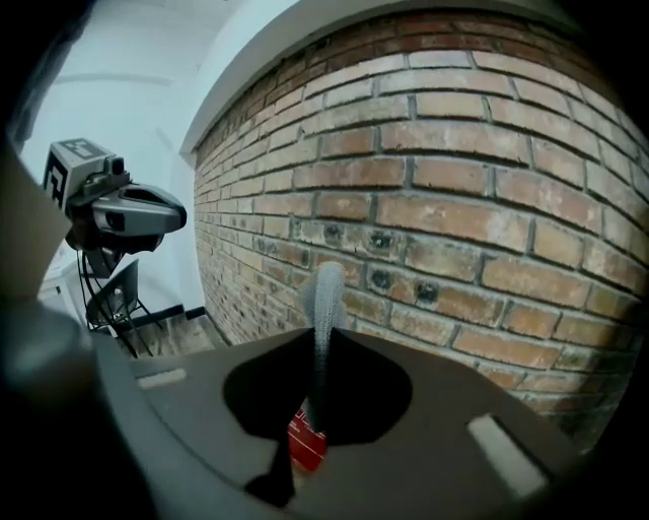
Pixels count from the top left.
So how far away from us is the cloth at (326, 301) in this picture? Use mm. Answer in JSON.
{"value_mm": 101}
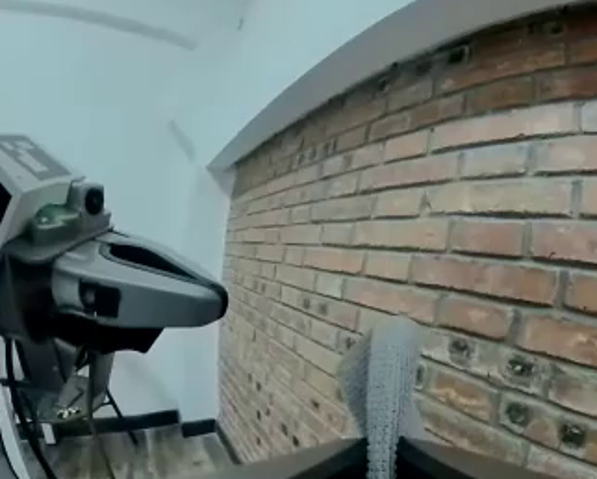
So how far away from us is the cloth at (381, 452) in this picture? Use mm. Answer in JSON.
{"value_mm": 73}
